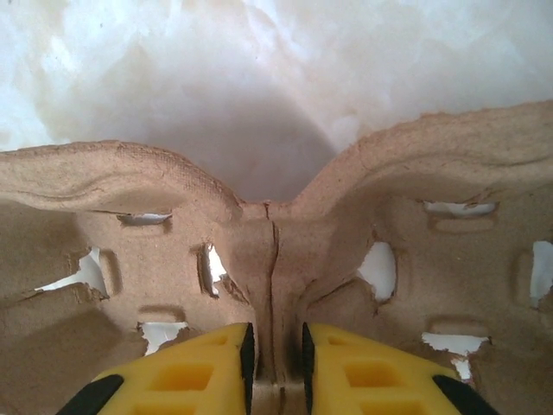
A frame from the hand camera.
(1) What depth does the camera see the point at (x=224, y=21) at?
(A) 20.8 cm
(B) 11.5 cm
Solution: (B)
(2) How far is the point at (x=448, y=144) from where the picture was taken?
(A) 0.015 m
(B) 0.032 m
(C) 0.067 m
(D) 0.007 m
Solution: (C)
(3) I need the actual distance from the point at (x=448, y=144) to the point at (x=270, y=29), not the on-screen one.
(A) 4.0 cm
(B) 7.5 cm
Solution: (B)
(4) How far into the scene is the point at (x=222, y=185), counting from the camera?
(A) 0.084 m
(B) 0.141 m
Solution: (A)
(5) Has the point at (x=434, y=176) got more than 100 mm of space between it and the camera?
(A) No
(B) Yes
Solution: (A)
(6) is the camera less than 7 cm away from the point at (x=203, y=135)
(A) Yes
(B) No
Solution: (B)
